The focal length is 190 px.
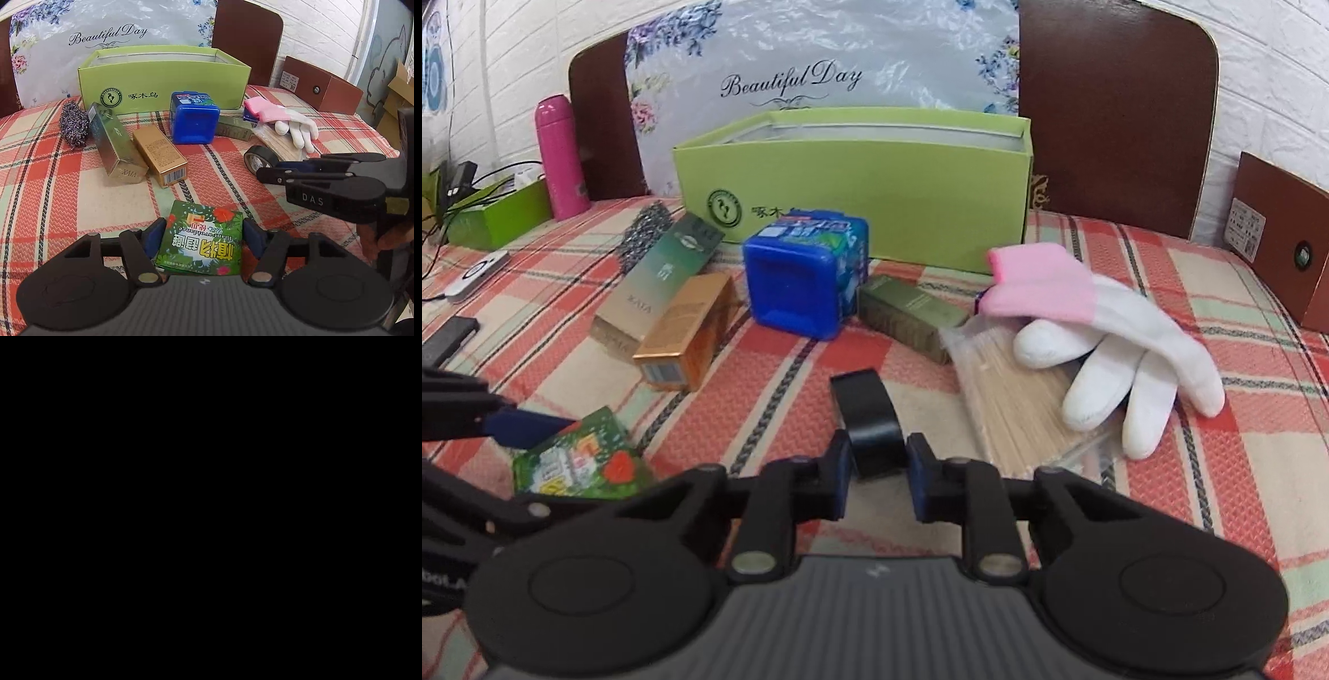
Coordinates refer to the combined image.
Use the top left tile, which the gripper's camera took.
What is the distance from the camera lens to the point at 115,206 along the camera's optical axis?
167mm

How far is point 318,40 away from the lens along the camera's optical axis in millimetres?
469

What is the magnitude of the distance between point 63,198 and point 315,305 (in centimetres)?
21.7

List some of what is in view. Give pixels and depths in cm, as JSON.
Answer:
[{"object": "green floral box", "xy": [202, 242], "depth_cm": 13.4}, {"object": "brown box", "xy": [321, 85], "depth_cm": 40.2}, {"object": "blue square tub", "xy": [193, 120], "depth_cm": 22.5}, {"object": "lime green open box", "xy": [165, 80], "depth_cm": 26.3}, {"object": "dried lavender", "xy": [73, 123], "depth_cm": 19.8}, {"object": "pink-white glove", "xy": [287, 123], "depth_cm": 28.1}]

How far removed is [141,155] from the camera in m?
0.203

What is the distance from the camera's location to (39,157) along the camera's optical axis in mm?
190

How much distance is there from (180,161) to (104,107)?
0.507ft

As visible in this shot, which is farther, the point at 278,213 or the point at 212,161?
the point at 212,161

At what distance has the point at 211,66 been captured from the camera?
26.7 cm

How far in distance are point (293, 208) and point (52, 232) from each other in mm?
250

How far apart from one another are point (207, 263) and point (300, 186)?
0.090 meters

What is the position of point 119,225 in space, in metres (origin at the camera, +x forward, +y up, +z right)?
(0.154, -0.045, -0.075)

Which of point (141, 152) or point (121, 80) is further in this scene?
point (121, 80)

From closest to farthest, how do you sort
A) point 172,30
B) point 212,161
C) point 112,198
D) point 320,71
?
point 112,198, point 212,161, point 172,30, point 320,71

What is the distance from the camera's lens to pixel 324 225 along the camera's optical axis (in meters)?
0.182

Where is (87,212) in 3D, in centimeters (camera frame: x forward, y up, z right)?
(15.7, -3.5, -11.1)

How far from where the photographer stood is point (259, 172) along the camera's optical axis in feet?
0.682

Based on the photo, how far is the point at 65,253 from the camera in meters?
0.065
